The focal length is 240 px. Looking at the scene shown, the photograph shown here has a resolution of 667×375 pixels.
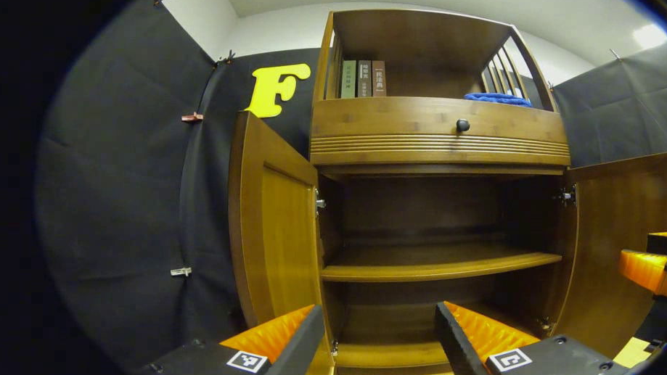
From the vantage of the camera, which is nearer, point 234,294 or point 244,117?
point 244,117

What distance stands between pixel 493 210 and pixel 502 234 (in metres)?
0.10

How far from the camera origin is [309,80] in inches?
37.31

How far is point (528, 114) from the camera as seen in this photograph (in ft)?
1.12

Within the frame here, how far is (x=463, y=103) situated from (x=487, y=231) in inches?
20.95

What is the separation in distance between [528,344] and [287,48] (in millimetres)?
1383

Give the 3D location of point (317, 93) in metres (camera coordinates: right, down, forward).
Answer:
(-0.043, -0.234, 0.473)

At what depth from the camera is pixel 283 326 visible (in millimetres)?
111

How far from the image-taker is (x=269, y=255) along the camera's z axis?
0.19 meters

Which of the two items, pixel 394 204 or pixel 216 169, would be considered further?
pixel 216 169

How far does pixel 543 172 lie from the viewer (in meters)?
0.33

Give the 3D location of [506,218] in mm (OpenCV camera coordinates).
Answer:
(558, 112, 597)

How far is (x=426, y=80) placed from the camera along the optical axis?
78.4 cm

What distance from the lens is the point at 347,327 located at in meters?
0.60

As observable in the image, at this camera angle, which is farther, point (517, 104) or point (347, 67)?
point (347, 67)

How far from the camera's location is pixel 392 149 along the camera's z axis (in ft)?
1.31

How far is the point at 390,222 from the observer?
72.3cm

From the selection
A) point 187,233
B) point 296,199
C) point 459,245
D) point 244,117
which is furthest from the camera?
point 187,233

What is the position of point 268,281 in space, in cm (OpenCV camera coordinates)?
(-5.9, 8.8, 17.9)

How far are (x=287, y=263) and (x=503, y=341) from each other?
21.9cm

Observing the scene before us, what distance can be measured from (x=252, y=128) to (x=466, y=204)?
0.74 metres

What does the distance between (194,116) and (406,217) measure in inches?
40.02

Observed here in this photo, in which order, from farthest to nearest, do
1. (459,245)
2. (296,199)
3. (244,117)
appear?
(459,245), (296,199), (244,117)
